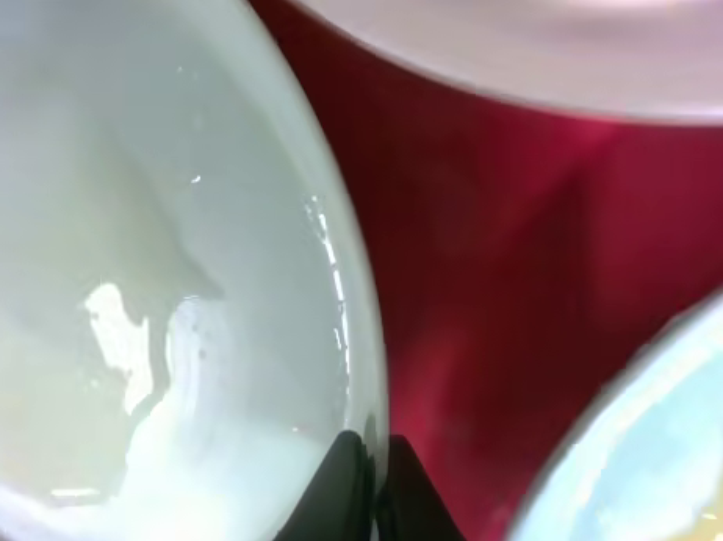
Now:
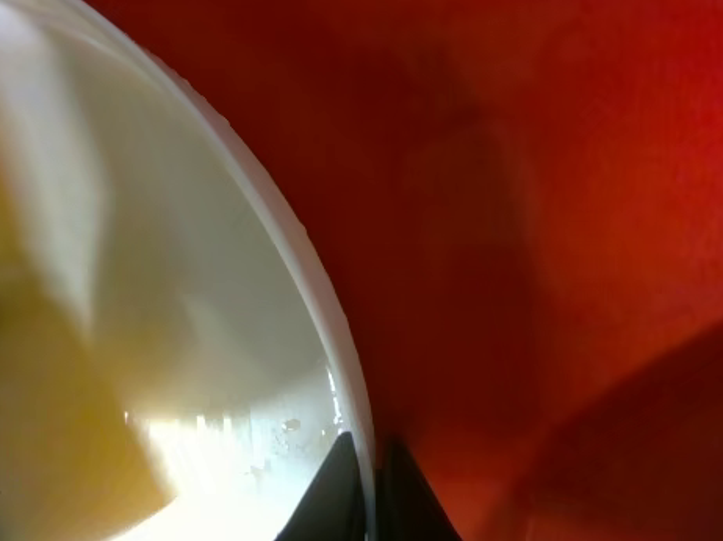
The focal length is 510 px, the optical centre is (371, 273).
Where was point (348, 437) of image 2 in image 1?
on the gripper
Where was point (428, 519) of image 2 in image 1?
on the gripper
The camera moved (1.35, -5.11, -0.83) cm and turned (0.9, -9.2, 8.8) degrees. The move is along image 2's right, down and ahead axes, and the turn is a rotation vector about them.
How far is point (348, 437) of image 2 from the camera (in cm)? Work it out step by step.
Same point in image 1: it moves with the camera, so can't triangulate
Depth ≈ 9.0 cm
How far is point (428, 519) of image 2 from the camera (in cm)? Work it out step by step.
Same point in image 1: it moves with the camera, so can't triangulate
Depth ≈ 6.2 cm
